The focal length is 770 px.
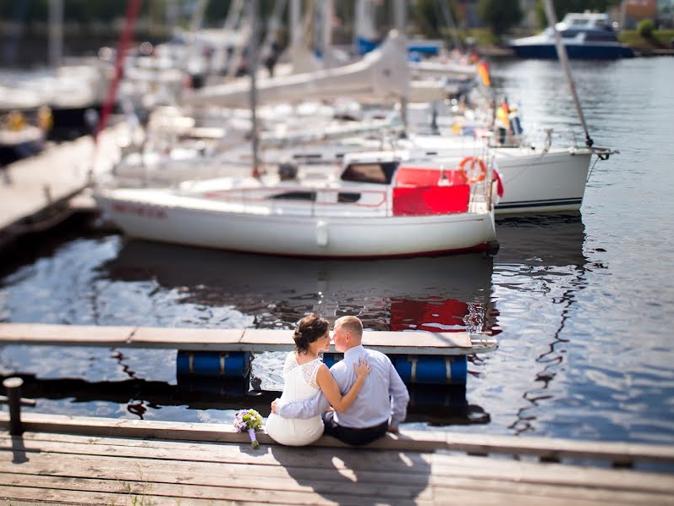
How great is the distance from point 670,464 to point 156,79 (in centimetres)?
4416

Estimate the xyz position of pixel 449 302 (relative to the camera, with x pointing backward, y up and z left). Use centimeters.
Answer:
(-1263, -81, -184)

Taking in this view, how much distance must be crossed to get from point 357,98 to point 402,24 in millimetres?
2269

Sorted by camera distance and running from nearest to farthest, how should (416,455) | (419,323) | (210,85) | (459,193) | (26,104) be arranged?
(416,455)
(419,323)
(459,193)
(210,85)
(26,104)

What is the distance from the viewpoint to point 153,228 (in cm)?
1777

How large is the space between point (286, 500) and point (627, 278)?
5492 millimetres

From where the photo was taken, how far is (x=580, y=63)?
32.2 ft

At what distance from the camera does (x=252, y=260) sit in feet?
54.7

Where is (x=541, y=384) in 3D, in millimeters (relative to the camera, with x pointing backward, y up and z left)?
(-9138, -1550, -2412)

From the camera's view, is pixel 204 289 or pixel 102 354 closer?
pixel 102 354

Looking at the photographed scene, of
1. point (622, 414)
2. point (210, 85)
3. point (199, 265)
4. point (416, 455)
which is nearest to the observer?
point (416, 455)

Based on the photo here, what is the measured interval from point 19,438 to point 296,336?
291 centimetres

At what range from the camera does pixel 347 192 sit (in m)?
15.7

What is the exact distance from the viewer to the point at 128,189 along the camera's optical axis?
19.3 metres

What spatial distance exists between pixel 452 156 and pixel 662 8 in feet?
23.5

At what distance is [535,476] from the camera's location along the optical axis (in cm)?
574

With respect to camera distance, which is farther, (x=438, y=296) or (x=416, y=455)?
(x=438, y=296)

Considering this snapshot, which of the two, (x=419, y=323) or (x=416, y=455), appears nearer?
(x=416, y=455)

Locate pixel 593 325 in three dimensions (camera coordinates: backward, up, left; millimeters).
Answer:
(-9854, -918, -3254)

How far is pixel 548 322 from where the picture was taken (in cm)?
1038

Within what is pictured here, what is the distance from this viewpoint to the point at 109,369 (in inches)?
450

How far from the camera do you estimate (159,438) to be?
22.6ft

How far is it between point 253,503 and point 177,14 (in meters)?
69.4
